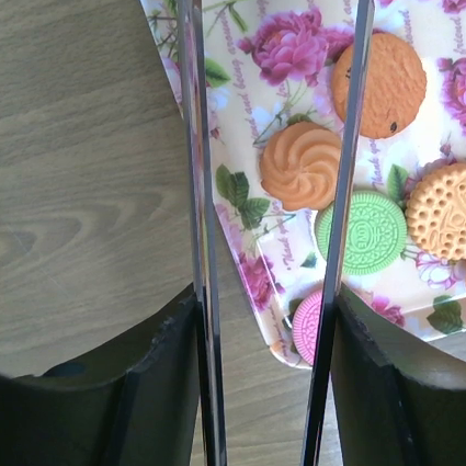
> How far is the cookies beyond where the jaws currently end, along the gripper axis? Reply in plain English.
The forward offset of the cookies from the gripper's fingertips along the tool axis is 0.065 m.
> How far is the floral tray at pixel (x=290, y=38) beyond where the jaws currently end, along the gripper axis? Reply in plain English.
The forward offset of the floral tray from the gripper's fingertips along the tool axis is 0.101 m.
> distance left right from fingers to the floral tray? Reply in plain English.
The sideways correction needed to align the end effector with the floral tray is 0.010 m to the right.
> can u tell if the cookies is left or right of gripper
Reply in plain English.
Relative to the gripper, the cookies are on the right.
